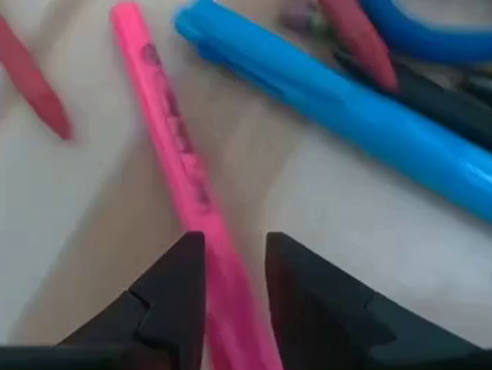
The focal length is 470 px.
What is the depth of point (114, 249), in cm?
12.4
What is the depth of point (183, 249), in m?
0.09
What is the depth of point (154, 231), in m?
0.12
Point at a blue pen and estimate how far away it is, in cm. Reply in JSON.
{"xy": [446, 164], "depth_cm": 11.0}
